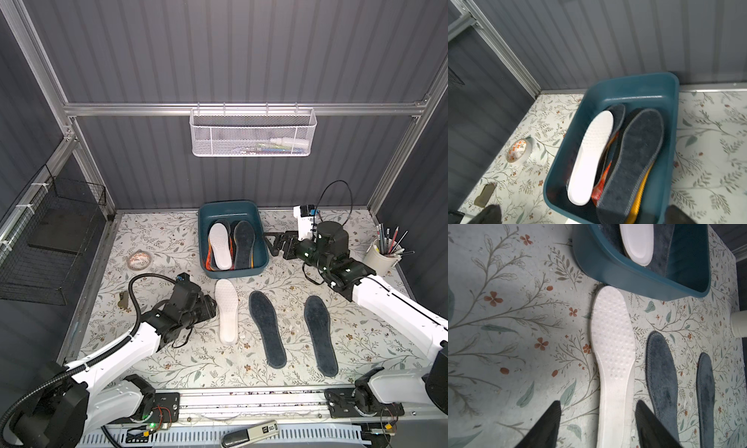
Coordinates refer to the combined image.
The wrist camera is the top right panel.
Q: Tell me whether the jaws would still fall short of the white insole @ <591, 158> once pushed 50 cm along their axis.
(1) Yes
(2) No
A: (2)
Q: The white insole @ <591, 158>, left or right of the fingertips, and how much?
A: Right 1.6 cm.
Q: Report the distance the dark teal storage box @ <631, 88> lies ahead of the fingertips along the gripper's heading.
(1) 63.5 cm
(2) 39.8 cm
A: (2)
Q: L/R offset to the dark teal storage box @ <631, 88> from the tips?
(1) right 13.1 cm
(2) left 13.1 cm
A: (1)
